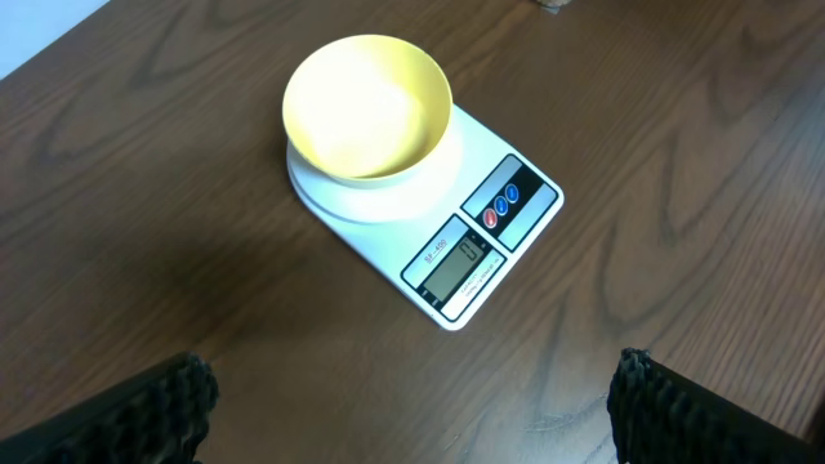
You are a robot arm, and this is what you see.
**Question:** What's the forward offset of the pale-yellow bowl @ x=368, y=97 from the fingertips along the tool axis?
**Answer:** about 27.7 cm

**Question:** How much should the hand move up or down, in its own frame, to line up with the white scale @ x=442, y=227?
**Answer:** down 6.9 cm

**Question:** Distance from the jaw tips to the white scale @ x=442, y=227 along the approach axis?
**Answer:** about 22.6 cm

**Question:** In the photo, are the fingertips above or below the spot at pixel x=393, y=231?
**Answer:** below

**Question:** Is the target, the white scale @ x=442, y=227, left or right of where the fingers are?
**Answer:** right

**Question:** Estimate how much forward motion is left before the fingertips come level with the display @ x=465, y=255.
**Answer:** about 21.3 cm

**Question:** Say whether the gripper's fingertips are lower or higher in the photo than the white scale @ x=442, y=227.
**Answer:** lower

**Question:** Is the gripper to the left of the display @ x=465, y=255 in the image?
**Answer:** yes

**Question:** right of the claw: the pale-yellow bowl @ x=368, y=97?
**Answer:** no

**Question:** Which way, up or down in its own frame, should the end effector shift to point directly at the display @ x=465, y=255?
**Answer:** down

